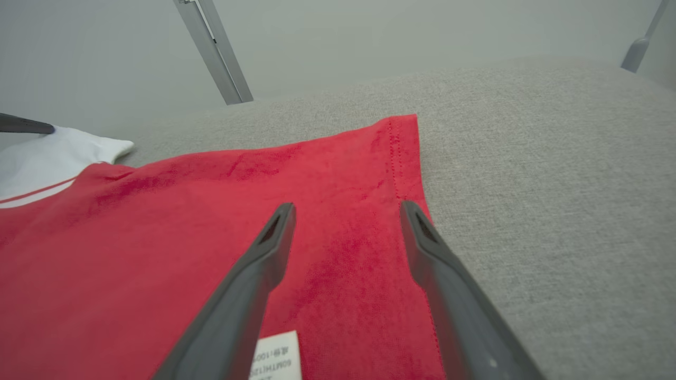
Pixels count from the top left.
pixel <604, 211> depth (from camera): 5.2 in
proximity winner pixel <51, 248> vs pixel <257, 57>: Pixel <51, 248>
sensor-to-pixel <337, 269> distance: 4.8 in
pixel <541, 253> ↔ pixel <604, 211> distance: 1.9 in
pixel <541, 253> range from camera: 4.8 in
